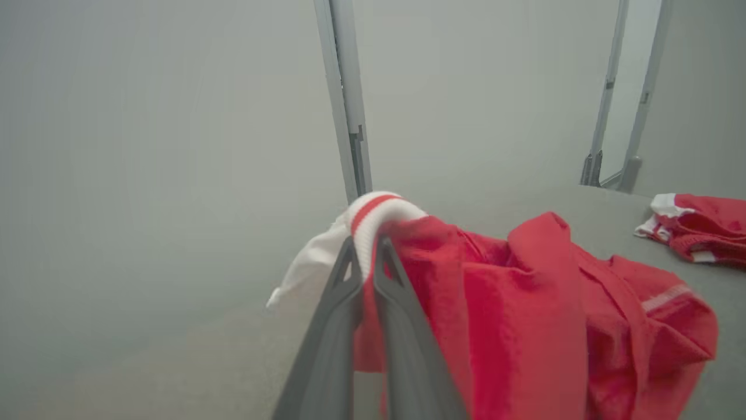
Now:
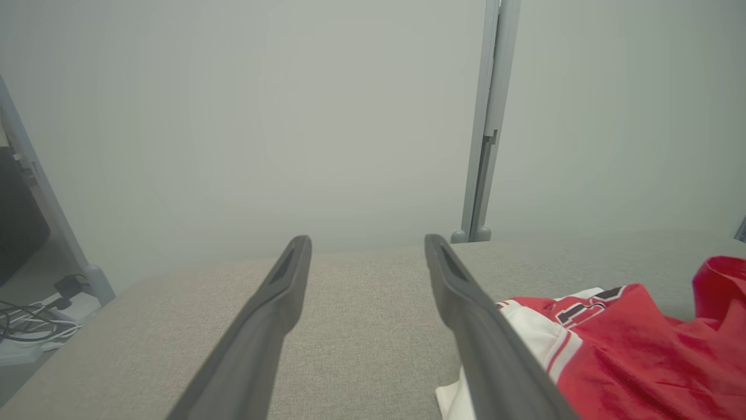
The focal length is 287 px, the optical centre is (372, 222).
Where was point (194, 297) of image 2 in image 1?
out of view
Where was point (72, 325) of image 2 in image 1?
out of view
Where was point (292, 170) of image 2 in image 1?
[107, 226]
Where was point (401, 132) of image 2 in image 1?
[251, 145]
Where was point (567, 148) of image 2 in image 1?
[434, 131]
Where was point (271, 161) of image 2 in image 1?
[68, 222]
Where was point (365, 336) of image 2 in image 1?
out of view
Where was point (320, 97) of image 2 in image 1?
[117, 119]
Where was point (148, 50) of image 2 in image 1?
out of view
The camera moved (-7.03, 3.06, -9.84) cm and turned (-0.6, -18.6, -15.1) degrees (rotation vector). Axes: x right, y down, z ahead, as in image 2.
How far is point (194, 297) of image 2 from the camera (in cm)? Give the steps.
In image 1: out of view, so can't triangulate
Depth ≈ 38.2 cm
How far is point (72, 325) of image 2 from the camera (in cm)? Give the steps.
In image 1: out of view, so can't triangulate
Depth ≈ 85.6 cm
